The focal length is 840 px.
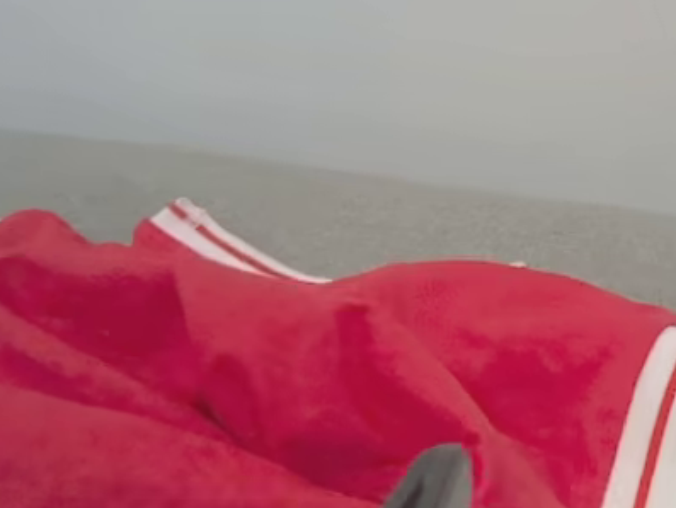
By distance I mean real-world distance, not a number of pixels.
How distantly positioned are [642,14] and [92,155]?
320mm

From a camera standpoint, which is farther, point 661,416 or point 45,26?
point 45,26

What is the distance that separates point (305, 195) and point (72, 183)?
123 mm

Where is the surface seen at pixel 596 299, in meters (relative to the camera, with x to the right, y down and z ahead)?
(0.086, 0.015, 0.281)

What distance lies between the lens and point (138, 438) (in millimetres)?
223

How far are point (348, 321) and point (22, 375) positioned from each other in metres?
0.086

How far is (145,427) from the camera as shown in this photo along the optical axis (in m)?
0.225

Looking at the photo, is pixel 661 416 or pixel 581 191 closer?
pixel 661 416

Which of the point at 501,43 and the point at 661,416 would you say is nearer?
the point at 661,416

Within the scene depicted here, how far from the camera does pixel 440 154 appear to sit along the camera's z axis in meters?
0.626

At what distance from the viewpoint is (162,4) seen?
2.162ft

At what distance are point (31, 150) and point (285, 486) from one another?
380 mm

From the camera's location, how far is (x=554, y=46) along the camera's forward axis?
54.0 cm

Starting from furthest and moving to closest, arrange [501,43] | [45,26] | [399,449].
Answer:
[45,26] → [501,43] → [399,449]

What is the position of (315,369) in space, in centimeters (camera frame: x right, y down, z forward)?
(-0.5, 2.9, 22.6)

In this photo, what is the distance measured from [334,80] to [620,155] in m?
0.205

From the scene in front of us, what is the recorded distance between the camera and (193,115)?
0.706 meters

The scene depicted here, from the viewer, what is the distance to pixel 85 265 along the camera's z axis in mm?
264

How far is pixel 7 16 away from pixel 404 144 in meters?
0.304

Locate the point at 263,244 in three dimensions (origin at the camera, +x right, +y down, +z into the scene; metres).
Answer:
(-0.031, -0.003, 0.413)

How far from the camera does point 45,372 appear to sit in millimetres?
252

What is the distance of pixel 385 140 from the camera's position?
0.640m

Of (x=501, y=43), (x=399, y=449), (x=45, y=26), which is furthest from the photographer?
(x=45, y=26)
